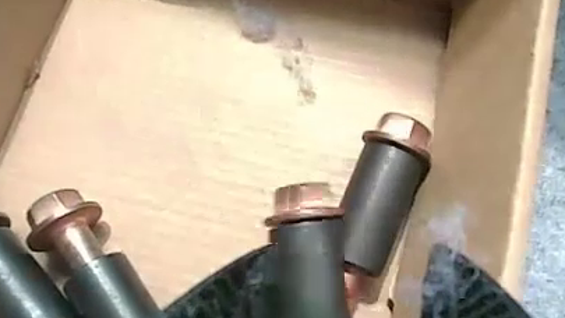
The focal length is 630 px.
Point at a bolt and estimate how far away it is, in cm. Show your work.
Pixel: (63, 219)
Opposite edges: (61, 190), (66, 264)
Size in pixels = √((66 − 61)² + (264 − 190)²) = 74 px
Physical size ≈ 2.0 cm
Depth = focal length × physical size ÷ size in pixels = 630 × 2.0 ÷ 74 = 17.0 cm
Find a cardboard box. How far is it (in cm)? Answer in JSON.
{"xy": [162, 23], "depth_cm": 20.5}
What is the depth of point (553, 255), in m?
0.181
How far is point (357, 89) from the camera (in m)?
0.197
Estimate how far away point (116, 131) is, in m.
0.193
